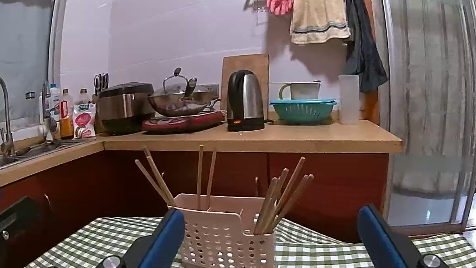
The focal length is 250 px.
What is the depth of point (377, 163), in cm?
70.8
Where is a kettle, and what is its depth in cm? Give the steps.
Location: (244, 101)
Endpoints: (226, 101), (262, 99)
Size in the image = √((262 − 226)² + (101 − 99)²) = 36 px
Real size ≈ 13.9 cm
Distance from the camera = focal length × real size / size in the image = 250 × 13.9 / 36 = 96.5 cm
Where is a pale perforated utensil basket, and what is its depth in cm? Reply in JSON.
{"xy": [220, 247], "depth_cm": 39.5}
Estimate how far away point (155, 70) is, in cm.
139.7
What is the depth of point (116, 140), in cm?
89.4
